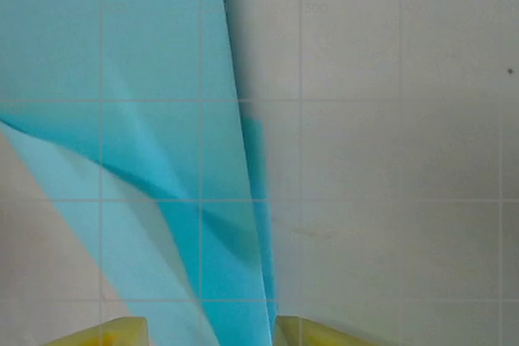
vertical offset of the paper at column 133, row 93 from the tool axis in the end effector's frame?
3.6 centimeters up
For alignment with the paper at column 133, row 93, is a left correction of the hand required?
yes
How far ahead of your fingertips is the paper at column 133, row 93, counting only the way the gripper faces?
4.0 centimeters
